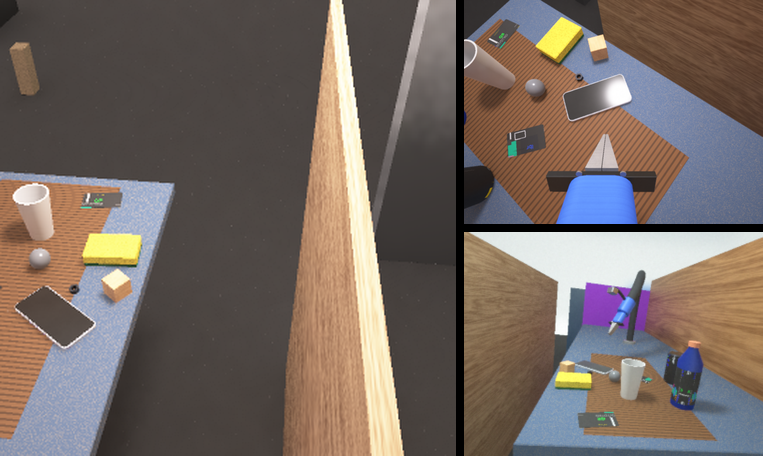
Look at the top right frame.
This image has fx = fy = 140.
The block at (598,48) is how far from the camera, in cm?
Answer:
30.7
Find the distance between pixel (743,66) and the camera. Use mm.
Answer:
495
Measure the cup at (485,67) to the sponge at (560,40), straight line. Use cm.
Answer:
16.2
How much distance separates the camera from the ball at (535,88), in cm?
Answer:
29.6
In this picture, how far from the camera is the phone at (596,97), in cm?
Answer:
30.8
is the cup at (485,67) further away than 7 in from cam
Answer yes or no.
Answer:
Yes.
